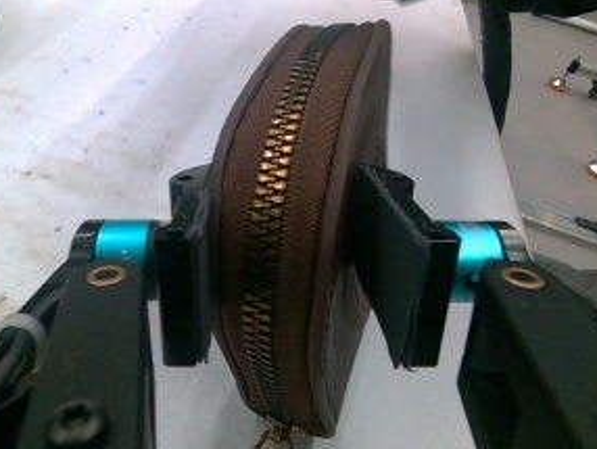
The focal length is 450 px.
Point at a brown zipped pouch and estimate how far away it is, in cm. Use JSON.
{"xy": [295, 207], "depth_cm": 8.2}
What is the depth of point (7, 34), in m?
0.24
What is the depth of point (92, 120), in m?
0.20
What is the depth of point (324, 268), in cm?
8.1
